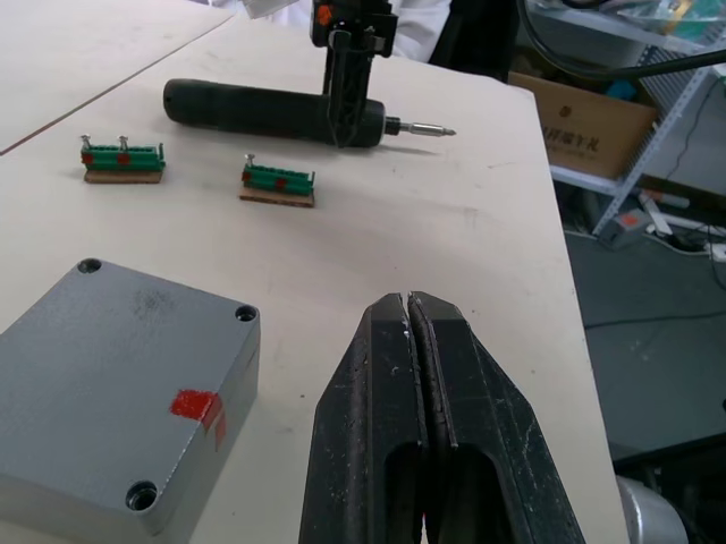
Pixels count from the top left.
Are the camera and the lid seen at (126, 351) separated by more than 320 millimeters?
no
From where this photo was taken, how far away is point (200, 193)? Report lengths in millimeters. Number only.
291
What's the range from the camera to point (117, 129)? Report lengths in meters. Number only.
0.327
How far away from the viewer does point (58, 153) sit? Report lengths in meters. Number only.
0.294
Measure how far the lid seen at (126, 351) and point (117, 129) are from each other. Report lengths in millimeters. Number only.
248
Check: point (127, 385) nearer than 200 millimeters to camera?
yes
